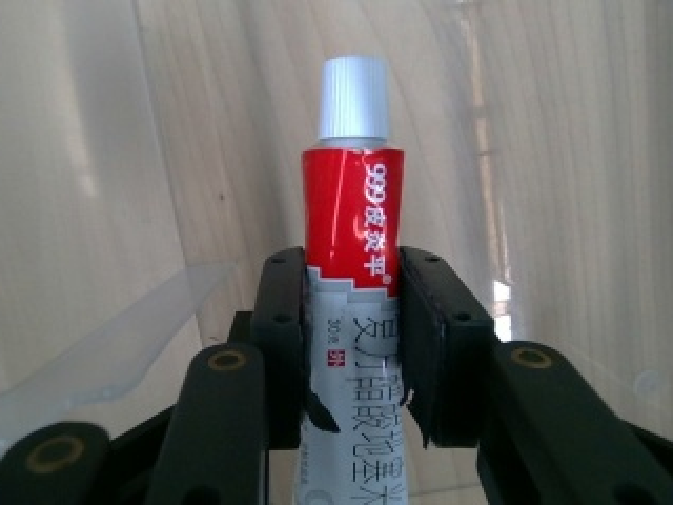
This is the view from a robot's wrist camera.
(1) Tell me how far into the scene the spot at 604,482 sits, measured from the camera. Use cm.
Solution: That's 5.0 cm.
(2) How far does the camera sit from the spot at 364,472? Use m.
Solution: 0.090 m.
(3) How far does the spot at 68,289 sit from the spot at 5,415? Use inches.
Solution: Around 2.0 in.
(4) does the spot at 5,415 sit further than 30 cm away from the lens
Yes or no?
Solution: No.
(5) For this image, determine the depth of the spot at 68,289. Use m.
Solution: Around 0.143 m.
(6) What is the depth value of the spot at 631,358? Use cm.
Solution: 16.0 cm or so.
